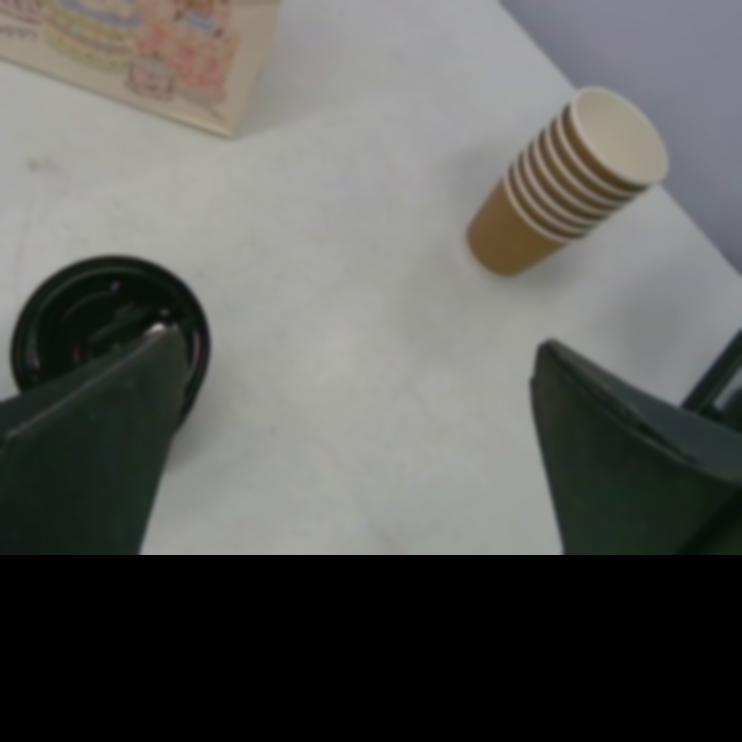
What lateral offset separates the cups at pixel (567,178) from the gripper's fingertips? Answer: Right by 13.8 centimeters
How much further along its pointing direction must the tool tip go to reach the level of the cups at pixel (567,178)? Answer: 26.5 centimeters
